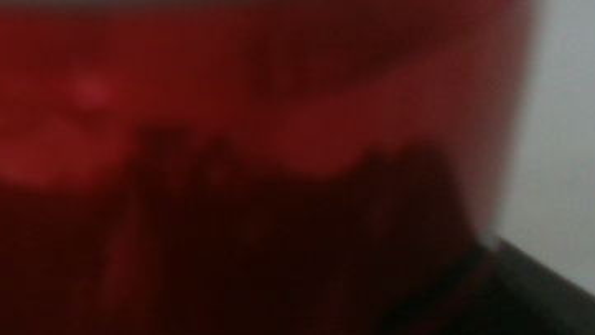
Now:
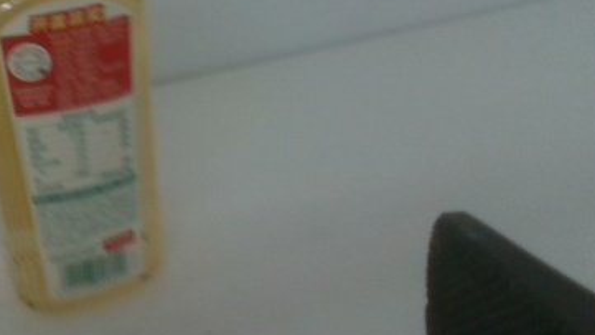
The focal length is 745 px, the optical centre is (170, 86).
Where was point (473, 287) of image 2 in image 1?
on the gripper
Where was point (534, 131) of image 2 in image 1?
out of view
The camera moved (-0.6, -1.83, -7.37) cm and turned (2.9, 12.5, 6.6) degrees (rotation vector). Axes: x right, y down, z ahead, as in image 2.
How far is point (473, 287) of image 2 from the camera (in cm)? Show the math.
In image 1: it moves with the camera, so can't triangulate
Depth by eye ≈ 10.1 cm
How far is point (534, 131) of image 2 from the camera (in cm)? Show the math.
In image 1: out of view, so can't triangulate
Depth by eye ≈ 39.6 cm
